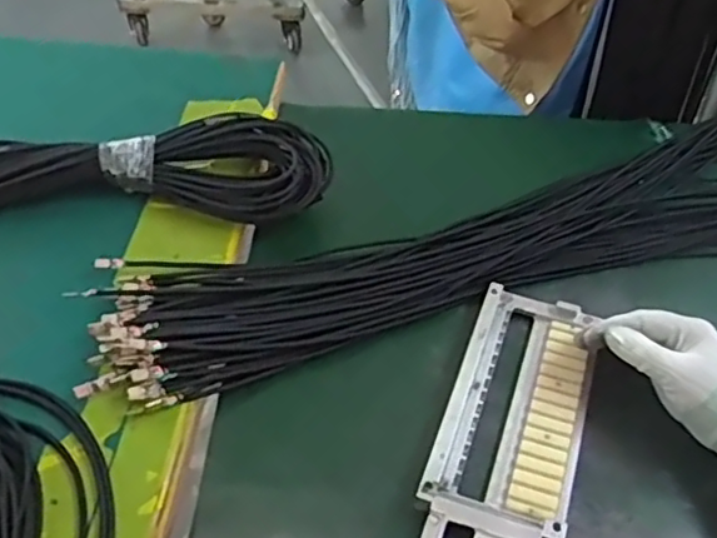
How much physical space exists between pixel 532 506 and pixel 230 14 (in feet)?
6.61

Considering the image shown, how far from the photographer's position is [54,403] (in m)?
0.54

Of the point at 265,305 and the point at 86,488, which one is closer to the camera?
the point at 86,488

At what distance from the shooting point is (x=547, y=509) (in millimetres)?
489

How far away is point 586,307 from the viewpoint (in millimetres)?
602

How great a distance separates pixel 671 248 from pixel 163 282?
17.49 inches

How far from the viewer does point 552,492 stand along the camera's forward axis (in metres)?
0.50

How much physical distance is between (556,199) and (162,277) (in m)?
0.36

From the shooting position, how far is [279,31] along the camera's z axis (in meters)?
2.16

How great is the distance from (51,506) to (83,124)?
0.50 meters

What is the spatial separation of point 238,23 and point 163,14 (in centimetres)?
20.9

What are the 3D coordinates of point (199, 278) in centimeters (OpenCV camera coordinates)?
(-12.3, 0.7, 60.3)

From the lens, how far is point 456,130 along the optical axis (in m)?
0.76

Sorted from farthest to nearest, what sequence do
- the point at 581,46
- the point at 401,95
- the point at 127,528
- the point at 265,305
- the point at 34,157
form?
the point at 401,95 → the point at 581,46 → the point at 34,157 → the point at 265,305 → the point at 127,528

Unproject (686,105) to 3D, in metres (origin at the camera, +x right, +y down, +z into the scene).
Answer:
(0.388, -0.194, 0.840)

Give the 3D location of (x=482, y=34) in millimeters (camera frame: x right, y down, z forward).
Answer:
(145, -275, 855)

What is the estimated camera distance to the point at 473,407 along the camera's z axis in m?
0.54

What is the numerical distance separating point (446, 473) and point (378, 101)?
1.43m

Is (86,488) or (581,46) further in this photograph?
(581,46)

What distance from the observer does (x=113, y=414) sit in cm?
53.1

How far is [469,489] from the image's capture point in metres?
0.50

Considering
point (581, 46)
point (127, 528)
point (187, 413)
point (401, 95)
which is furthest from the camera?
point (401, 95)

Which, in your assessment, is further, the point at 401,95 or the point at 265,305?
the point at 401,95
